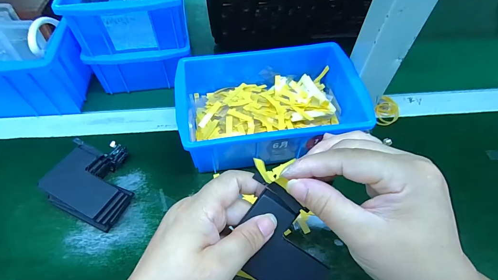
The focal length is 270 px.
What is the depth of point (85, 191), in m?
0.271
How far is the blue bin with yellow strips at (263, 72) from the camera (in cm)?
32.6
